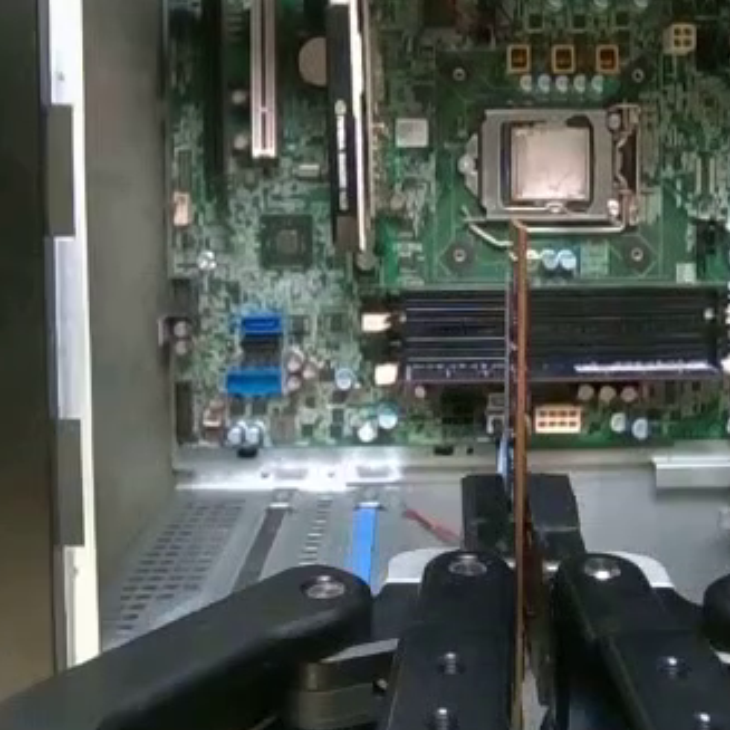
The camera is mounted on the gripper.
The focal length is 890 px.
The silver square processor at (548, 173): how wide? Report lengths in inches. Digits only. 1.3
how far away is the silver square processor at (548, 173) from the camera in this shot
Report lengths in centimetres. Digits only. 36.5
